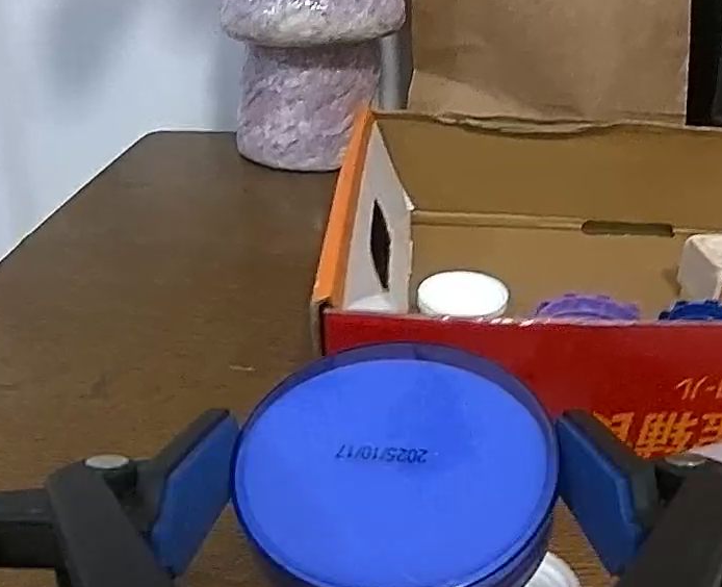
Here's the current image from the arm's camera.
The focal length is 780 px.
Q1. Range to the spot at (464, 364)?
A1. Roughly 164 mm

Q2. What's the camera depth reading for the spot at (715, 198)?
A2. Roughly 448 mm

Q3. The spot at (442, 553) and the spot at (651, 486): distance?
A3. Roughly 40 mm

